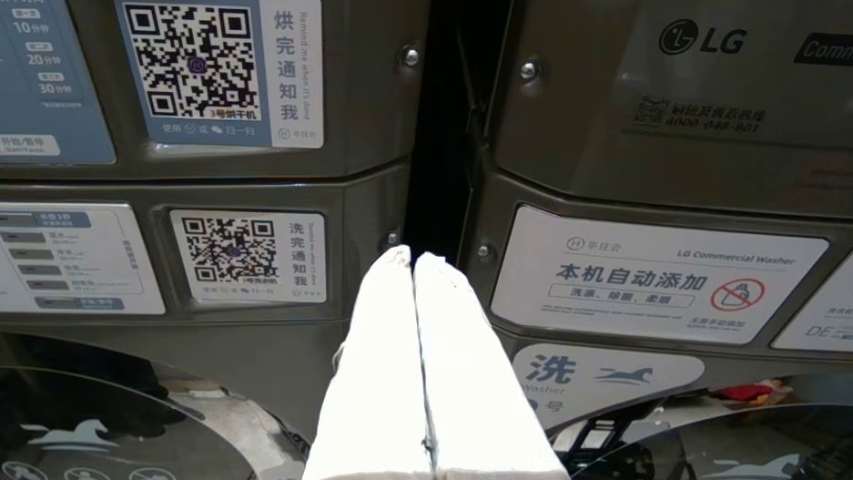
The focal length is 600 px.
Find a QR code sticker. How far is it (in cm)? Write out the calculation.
Pixel: (193, 39)
Edge pixels: (137, 60), (257, 63)
Size in pixels = √((257 - 137)² + (63 - 60)²) = 120 px
Actual size ≈ 6.1 cm
Depth = focal length · actual size / size in pixels = 600 · 6.1 / 120 = 30.5 cm
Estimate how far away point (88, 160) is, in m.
0.35
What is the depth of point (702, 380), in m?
0.48
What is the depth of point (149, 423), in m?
0.61
